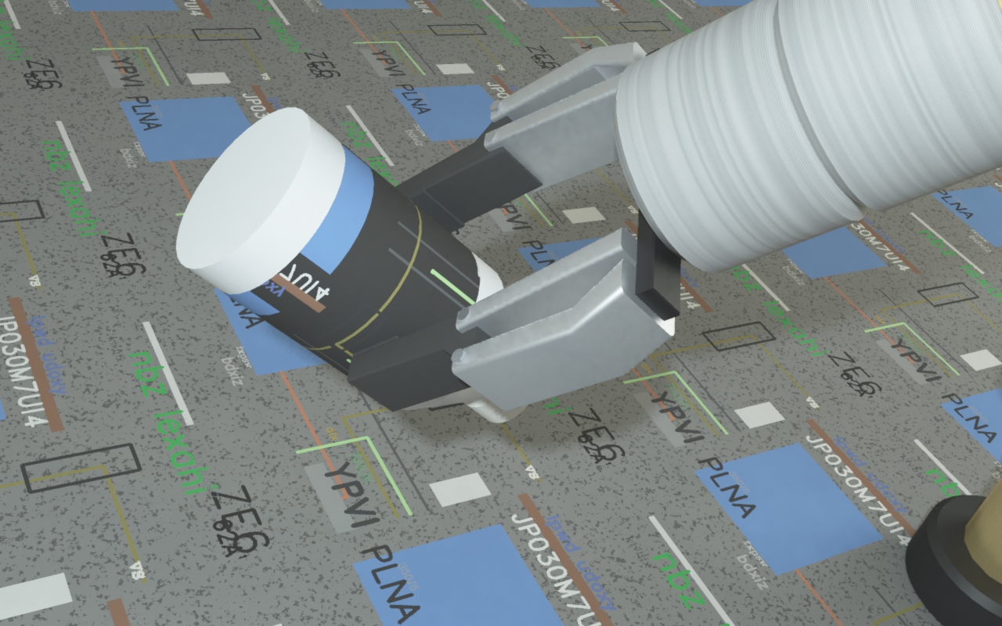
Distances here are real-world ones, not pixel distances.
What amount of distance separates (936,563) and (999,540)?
35mm

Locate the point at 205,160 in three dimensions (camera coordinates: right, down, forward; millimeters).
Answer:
(-208, -107, 812)

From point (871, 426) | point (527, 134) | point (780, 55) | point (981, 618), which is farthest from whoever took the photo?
point (871, 426)

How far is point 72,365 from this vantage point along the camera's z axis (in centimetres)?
63.1

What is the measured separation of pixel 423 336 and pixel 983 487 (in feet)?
1.685

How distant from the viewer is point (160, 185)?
77.7 centimetres

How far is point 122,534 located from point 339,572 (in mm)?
105

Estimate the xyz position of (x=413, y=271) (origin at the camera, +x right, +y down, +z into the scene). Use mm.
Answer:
(-28, -13, 373)

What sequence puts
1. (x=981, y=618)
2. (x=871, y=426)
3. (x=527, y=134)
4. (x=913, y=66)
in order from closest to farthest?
(x=913, y=66) → (x=527, y=134) → (x=981, y=618) → (x=871, y=426)

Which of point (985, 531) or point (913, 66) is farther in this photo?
point (985, 531)

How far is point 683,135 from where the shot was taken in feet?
0.987

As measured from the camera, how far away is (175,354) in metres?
0.657

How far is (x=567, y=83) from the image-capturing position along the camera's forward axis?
38.1cm

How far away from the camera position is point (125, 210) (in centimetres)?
74.7

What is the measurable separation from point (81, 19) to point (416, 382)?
685mm

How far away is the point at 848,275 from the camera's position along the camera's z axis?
0.898 m

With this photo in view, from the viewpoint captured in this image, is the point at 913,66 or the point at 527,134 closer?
the point at 913,66

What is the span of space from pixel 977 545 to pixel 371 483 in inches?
12.99

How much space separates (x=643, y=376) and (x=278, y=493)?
0.844 ft

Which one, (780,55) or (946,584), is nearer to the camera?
(780,55)

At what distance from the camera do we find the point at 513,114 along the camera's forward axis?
0.394 m

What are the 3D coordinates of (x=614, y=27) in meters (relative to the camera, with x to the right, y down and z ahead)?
(0.115, -0.287, 1.162)

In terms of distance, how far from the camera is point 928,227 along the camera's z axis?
99.0 centimetres
